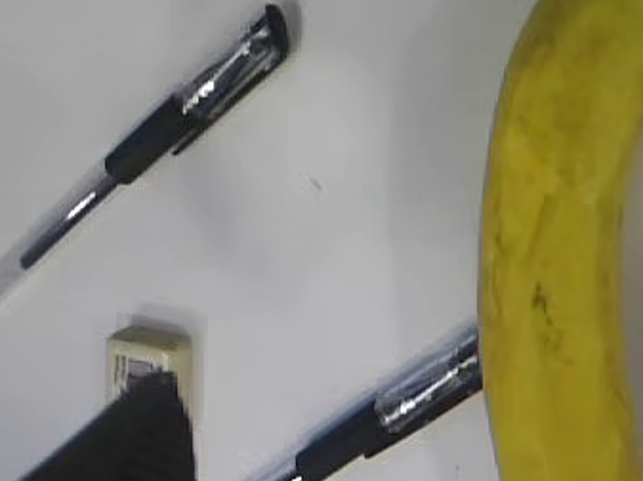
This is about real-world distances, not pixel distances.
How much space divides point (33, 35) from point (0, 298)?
0.08m

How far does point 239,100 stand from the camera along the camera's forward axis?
25.5 centimetres

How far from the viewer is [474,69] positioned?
229 millimetres

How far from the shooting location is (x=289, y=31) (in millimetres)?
247

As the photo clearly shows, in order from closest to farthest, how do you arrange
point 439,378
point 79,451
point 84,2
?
point 79,451 → point 439,378 → point 84,2

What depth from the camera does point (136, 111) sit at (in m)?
0.27

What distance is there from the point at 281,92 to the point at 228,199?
0.04 m

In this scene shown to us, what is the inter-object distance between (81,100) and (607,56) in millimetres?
158

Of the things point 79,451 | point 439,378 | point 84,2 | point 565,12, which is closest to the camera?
point 79,451

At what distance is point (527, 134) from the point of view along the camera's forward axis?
191 mm

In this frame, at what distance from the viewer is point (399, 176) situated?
244mm

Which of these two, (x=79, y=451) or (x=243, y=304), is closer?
(x=79, y=451)

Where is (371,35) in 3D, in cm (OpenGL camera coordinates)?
(1.3, 5.3, -23.8)

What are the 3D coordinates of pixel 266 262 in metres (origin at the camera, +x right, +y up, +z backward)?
(-0.015, -0.006, -0.266)

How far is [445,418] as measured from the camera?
0.26 metres

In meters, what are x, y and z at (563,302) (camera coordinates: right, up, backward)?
(0.051, -0.013, -0.196)

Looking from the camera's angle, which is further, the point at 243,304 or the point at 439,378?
the point at 243,304

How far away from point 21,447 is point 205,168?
0.12 metres

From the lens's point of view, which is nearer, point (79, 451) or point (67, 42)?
point (79, 451)

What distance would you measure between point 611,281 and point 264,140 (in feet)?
0.34

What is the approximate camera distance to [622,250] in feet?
0.73

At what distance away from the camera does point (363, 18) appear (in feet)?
0.78

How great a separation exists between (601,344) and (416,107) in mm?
78
